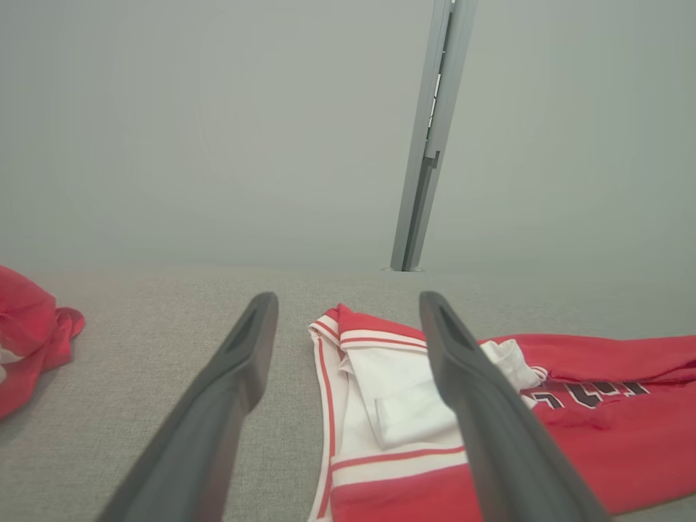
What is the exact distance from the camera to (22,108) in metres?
0.589

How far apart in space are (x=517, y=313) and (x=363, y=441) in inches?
10.80

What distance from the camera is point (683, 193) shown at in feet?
2.614

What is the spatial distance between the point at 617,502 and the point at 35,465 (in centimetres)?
34.4

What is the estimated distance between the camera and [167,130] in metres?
0.634

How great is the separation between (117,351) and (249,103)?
0.494m

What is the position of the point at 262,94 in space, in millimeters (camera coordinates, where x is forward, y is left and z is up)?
(631, 149, 289)

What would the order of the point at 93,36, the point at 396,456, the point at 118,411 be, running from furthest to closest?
the point at 93,36
the point at 118,411
the point at 396,456

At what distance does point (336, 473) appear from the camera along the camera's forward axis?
0.630 feet

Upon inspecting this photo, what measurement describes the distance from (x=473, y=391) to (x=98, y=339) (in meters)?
0.328

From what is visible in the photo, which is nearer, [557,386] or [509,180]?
[557,386]

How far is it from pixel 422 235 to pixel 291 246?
0.287 m

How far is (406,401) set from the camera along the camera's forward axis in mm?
222

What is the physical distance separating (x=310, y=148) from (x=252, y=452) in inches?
22.34

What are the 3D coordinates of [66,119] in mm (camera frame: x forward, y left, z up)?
(605, 478, 241)

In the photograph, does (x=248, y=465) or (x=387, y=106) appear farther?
(x=387, y=106)

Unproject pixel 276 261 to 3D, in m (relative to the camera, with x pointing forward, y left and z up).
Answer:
(0.758, 0.150, -0.002)

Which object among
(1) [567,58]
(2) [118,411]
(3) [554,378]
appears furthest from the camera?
(1) [567,58]

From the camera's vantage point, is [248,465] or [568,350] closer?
[248,465]

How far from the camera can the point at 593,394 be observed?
0.281m

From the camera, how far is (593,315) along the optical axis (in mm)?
424

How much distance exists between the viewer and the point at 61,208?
2.173 feet

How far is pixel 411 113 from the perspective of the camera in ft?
2.217
